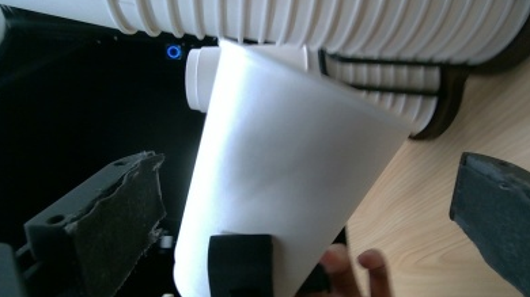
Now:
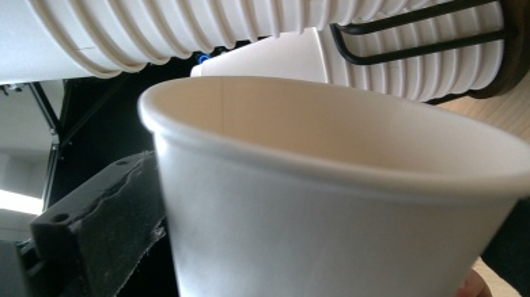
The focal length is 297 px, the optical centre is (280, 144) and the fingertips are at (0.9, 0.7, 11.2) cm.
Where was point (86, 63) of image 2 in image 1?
[118, 15]
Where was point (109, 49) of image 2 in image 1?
[144, 10]
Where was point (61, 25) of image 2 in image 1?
out of view
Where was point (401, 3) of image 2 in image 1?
[377, 48]
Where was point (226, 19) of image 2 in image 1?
[249, 16]
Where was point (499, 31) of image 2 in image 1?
[435, 92]
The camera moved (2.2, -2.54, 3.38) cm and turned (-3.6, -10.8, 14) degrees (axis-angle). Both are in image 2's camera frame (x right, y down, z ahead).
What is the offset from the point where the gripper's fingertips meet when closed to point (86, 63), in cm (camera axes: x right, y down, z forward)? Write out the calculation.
In image 1: (118, 15)
Lens distortion: small
With the camera's turn undone = (118, 15) rotated by (3.6, 10.8, -14) degrees = (155, 39)
Shift in x = 155 - 86 = 69 px
Pixels from centre = 155 - 280 = -125 px
Depth = (focal length × move right - pixels from centre × move ahead) / shift = (297 × 2.2 - (-125) × 3.38) / 69 = (653.4 - (-422.5)) / 69 = 1075.9 / 69 = 15.6 cm
Right of the camera ≈ -10.3 cm
Down from the camera ≈ -4.4 cm
Offset = (right, down, depth) - fingertips = (-10.3, -4.4, 15.6) - (0.9, 0.7, 11.2) = (-11.2, -5.1, 4.4) cm
Between the fingers? no
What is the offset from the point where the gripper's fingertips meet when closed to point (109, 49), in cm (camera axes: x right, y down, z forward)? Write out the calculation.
In image 1: (144, 10)
Lens distortion: small
With the camera's turn undone = (144, 10) rotated by (3.6, 10.8, -14) degrees = (176, 27)
Shift in x = 176 - 109 = 67 px
Pixels from centre = 176 - 280 = -104 px
Depth = (focal length × move right - pixels from centre × move ahead) / shift = (297 × 2.2 - (-104) × 3.38) / 67 = (653.4 - (-351.52)) / 67 = 1004.92 / 67 = 15.0 cm
Right of the camera = (x - centre x) × depth / focal length = (109 - 280) × 15.0 / 297 = -8.6 cm
Down from the camera = (y - centre y) × depth / focal length = (49 - 144) × 15.0 / 297 = -4.8 cm
Offset = (right, down, depth) - fingertips = (-8.6, -4.8, 15.0) - (0.9, 0.7, 11.2) = (-9.5, -5.5, 3.8) cm
Between the fingers? no
